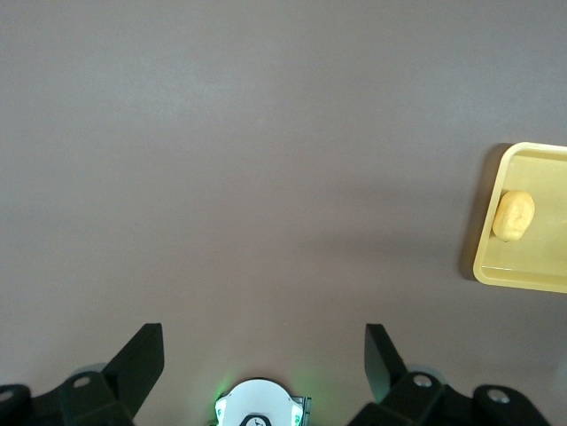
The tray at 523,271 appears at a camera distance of 65.2 cm.
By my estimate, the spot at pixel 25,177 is 64.1 cm from the camera.
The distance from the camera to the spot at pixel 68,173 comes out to 63.7 cm.
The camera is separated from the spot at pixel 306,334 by 69.4 cm.
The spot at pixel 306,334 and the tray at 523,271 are 43.5 cm apart.
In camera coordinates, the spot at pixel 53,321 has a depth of 71.1 cm.
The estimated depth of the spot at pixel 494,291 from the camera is 65.9 cm.
